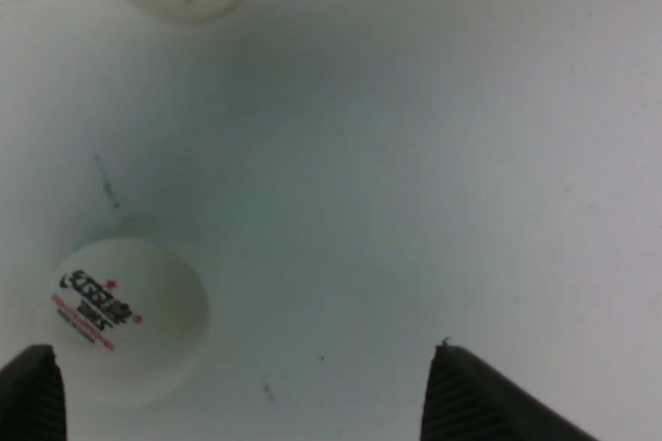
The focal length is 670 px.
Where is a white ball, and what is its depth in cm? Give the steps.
Pixel: (124, 344)
Endpoints: (92, 244), (159, 398)
Span in pixels = √((159 - 92)² + (398 - 244)²) = 168 px
True span ≈ 4.2 cm
Distance from the camera = focal length · true span / span in pixels = 670 · 4.2 / 168 = 16.8 cm
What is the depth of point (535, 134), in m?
0.226
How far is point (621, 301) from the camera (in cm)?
22.5
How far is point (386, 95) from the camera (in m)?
0.211
